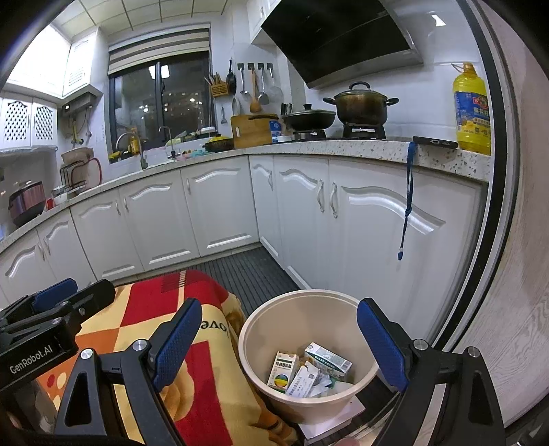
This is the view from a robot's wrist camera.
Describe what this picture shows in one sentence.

A kitchen with white cabinets and a speckled countertop holding pots and utensils, seen past a gripper's dark jaws, with a round cream tub containing small boxes in front of them.

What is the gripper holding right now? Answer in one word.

Nothing

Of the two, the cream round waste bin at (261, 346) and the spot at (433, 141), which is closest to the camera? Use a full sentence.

Measured from the camera, the closer of the cream round waste bin at (261, 346) and the spot at (433, 141) is the spot at (433, 141).

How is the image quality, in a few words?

Sharp and well lit, with wide-angle distortion

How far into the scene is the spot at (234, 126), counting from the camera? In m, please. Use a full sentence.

The spot at (234, 126) appears at a camera distance of 1.440 m.

